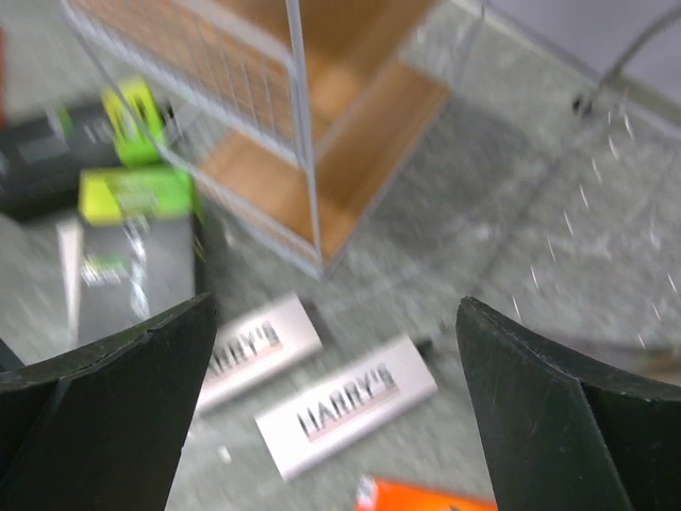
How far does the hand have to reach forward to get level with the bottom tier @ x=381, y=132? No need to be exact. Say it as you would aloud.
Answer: fourteen inches
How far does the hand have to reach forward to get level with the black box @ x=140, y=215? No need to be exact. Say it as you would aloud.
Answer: eight inches
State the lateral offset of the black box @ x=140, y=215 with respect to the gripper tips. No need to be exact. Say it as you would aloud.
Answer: left: eight inches
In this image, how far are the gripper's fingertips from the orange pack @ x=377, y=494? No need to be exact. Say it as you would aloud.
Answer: twelve inches
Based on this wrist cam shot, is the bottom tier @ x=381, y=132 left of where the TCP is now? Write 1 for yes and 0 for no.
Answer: 0
